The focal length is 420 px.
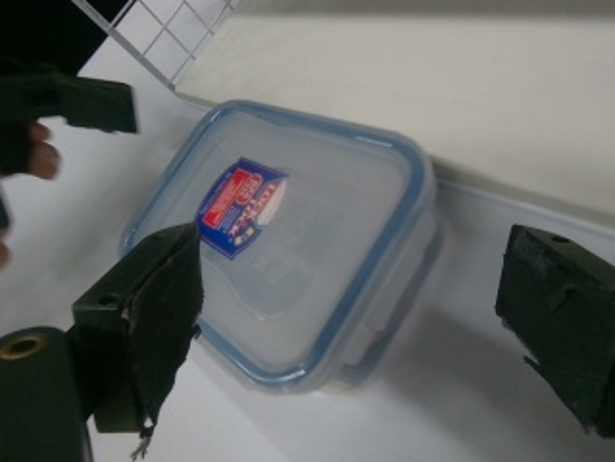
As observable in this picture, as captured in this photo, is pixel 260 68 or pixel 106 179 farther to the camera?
pixel 106 179

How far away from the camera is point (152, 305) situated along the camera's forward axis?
2.92 inches

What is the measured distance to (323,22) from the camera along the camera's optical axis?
25.1 centimetres

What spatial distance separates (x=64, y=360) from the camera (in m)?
0.061

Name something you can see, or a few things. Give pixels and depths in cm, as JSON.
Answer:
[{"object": "container", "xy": [287, 239], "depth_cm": 13.8}]

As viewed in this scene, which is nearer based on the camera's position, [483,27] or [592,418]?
[592,418]

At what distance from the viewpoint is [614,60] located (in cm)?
14.8

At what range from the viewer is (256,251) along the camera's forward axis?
143 millimetres

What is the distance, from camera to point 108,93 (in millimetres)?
206

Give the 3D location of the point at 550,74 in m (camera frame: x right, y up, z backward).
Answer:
(0.093, 0.060, -0.159)

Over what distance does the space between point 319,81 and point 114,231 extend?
17.3cm

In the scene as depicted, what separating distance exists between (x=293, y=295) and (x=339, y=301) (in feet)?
0.052

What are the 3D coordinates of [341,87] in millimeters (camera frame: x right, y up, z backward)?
(18, 75, -218)

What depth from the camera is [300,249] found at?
134 millimetres

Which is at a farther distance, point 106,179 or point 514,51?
point 106,179

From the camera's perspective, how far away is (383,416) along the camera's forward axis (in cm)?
14.7

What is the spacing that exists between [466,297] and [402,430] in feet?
0.169

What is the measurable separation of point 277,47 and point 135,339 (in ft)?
0.783
